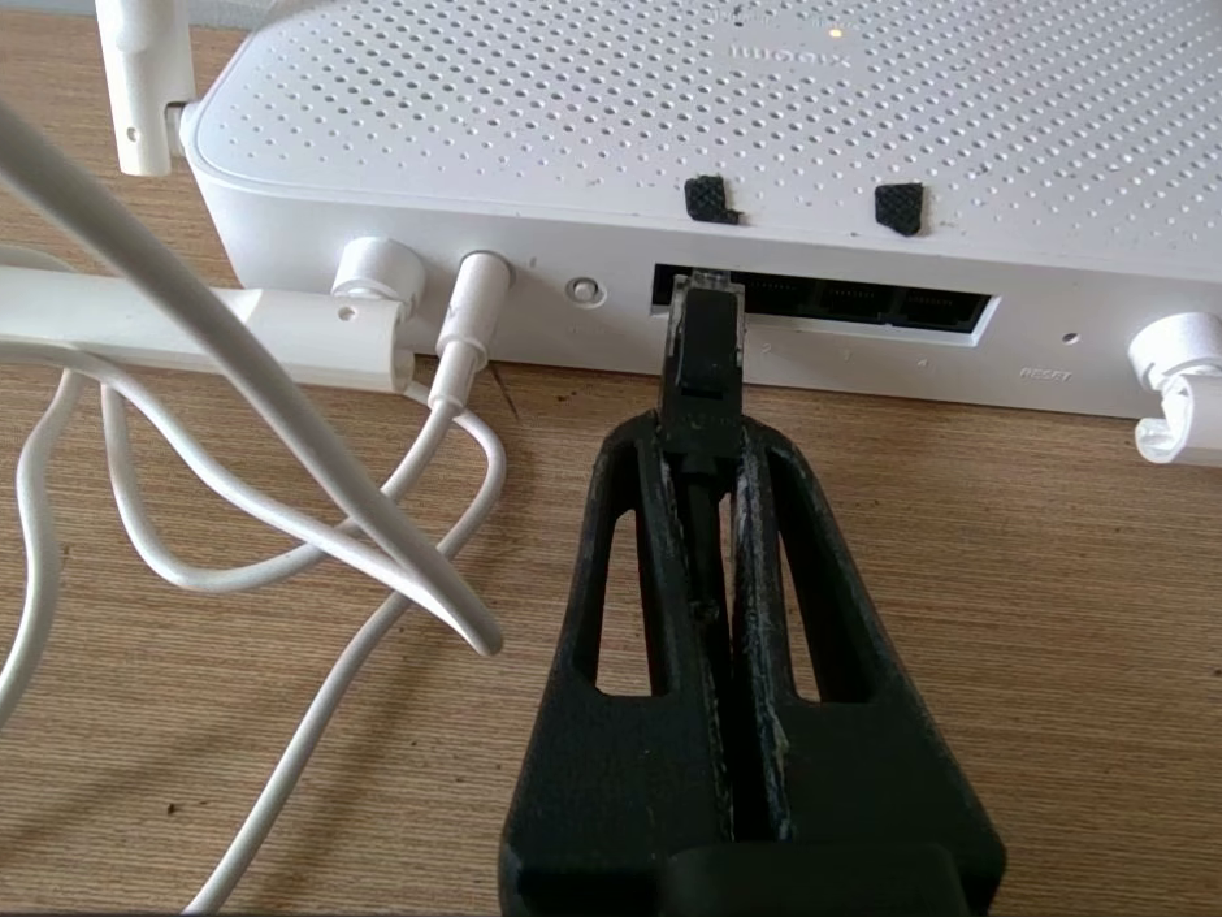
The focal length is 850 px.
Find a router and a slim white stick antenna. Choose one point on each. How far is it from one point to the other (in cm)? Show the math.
Router: pixel (1142, 190), depth ≈ 13.5 cm
Slim white stick antenna: pixel (148, 82), depth ≈ 14.6 cm
Offset across the image ≈ 16.5 cm
Depth offset = 14.6 - 13.5 = 1.1 cm
Total distance = √(offset across the image² + depth offset²) = √(16.5² + 1.1²) = 16.5 cm
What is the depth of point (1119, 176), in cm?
13.6
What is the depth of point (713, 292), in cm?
12.7
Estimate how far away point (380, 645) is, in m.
0.12
